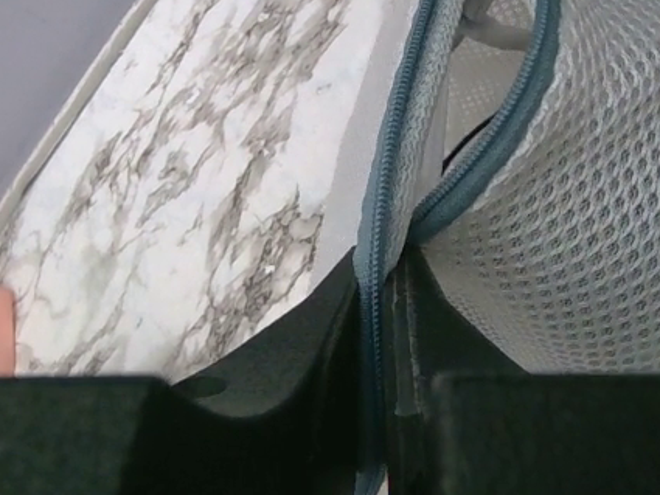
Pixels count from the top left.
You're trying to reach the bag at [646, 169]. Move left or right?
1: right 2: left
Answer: 1
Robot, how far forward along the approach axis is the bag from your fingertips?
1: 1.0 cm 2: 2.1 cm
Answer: 1
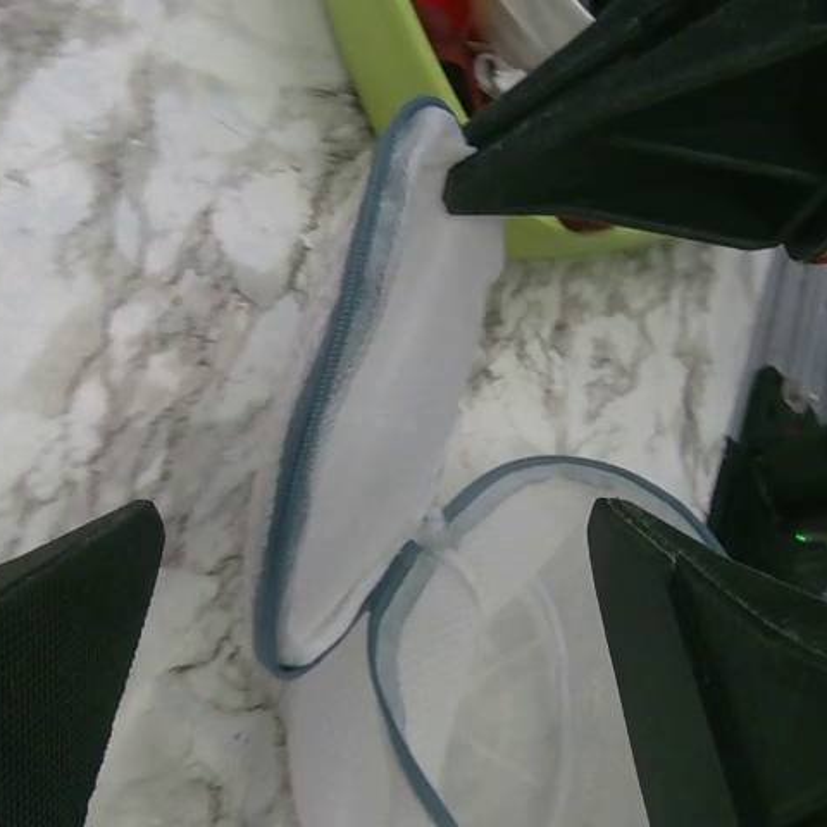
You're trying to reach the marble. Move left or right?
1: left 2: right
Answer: 1
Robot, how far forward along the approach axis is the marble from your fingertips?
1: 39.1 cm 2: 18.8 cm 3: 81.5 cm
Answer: 2
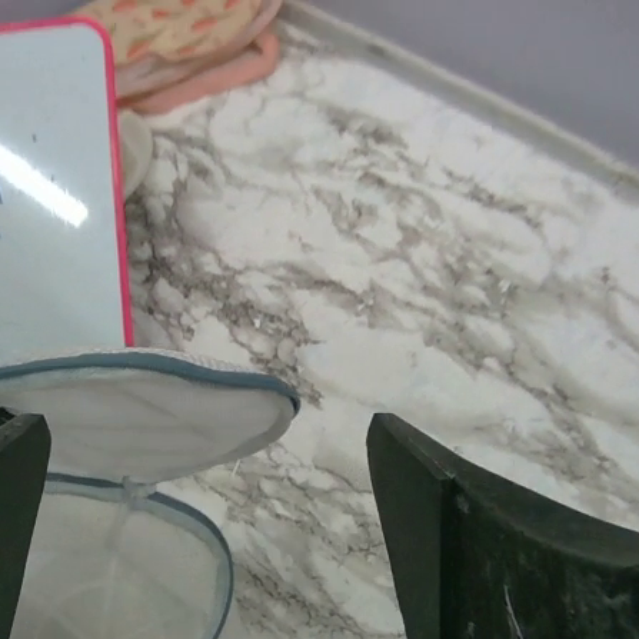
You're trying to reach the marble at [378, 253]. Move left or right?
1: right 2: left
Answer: 1
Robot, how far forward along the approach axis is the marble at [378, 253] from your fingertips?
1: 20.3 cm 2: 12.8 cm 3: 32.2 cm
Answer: 3
